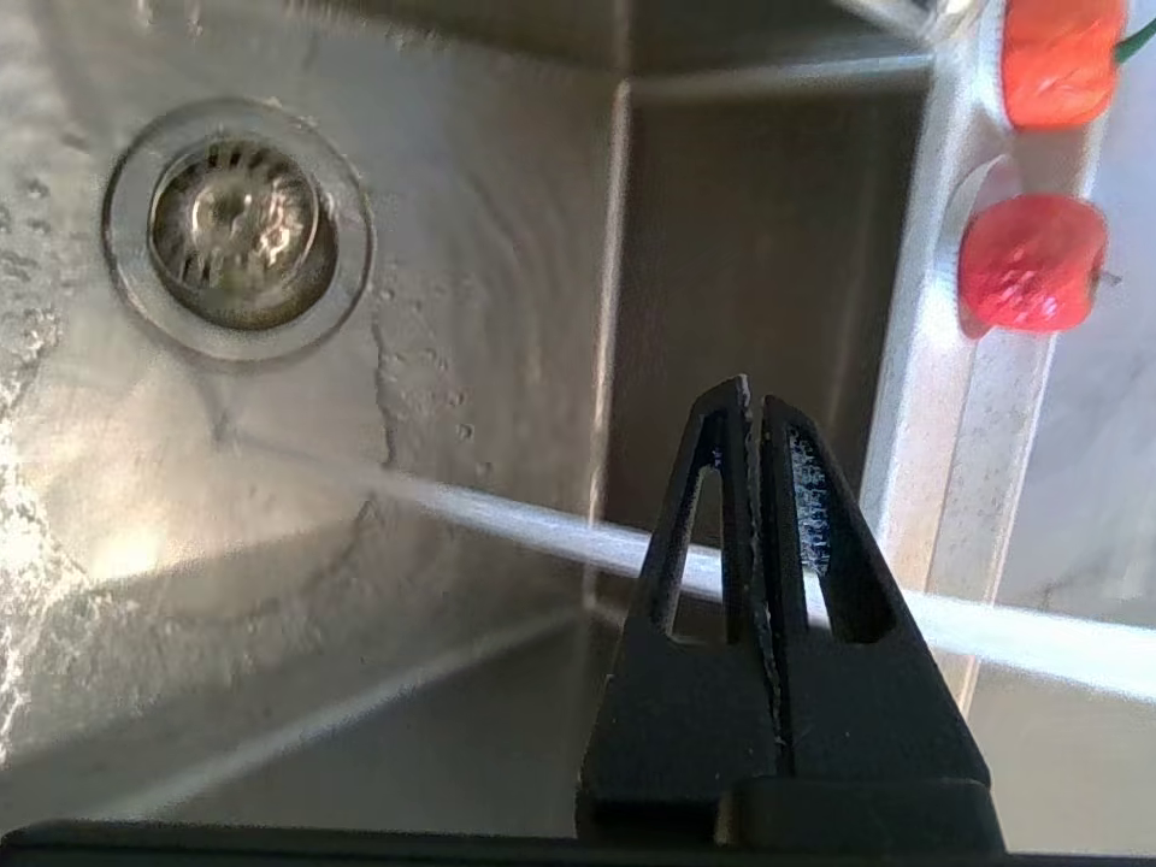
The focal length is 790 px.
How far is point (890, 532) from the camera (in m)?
0.475
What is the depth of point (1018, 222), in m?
0.434
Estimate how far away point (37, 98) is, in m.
0.292
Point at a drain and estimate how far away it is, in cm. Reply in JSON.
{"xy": [236, 218], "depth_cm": 37.4}
